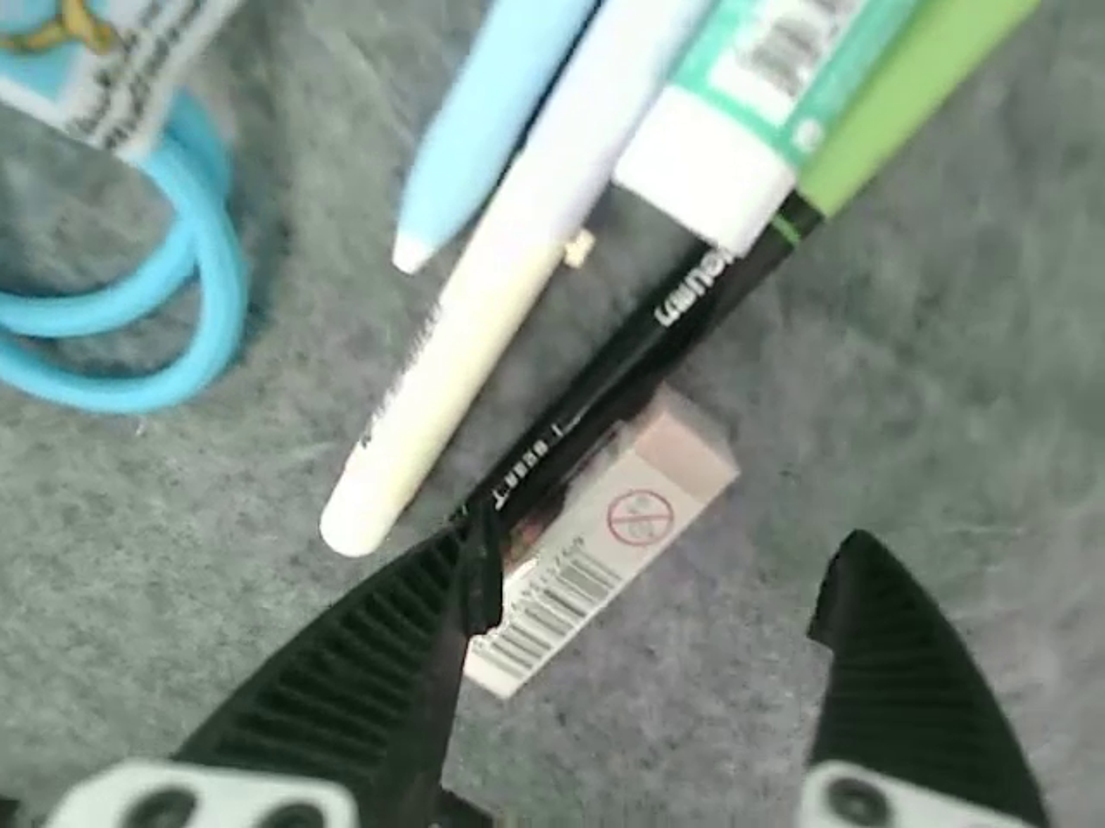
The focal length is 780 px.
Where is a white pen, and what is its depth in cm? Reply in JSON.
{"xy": [494, 294], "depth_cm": 10.9}
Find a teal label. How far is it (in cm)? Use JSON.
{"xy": [777, 102], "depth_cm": 8.7}
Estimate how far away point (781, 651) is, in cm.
14.5
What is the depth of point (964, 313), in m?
0.118
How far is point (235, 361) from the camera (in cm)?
12.4
